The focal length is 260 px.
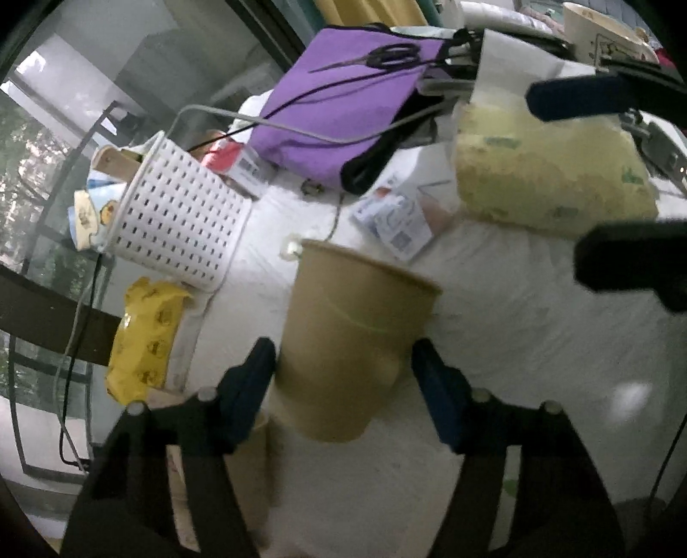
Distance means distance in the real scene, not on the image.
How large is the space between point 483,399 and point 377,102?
20.4cm

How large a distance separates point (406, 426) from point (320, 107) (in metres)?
0.24

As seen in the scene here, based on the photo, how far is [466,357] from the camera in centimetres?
12.0

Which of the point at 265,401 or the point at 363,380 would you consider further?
the point at 265,401

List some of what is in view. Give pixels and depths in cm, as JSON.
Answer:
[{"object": "cup", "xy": [347, 339], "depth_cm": 9.0}, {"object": "tissue pack", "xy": [549, 171], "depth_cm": 8.3}, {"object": "white basket", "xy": [172, 223], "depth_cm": 16.5}]

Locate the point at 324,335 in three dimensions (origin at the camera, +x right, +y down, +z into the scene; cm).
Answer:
(-0.6, 2.0, 9.2)

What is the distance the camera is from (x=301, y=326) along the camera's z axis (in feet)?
0.32

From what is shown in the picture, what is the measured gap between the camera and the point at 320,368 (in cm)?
9.2

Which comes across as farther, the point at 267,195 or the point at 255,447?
the point at 267,195

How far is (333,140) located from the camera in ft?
0.58

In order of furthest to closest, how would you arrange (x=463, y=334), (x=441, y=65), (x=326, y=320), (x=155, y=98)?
(x=155, y=98) > (x=441, y=65) > (x=463, y=334) > (x=326, y=320)

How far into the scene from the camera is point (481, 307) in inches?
4.91

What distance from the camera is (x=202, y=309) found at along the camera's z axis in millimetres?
212

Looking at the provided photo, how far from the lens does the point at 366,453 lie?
0.12m

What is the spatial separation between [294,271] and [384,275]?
109 millimetres

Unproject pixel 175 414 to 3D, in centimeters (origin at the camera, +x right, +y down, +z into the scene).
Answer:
(-5.4, 4.4, 6.4)

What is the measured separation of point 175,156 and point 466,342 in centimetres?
22.9

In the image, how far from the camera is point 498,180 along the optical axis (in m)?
0.10
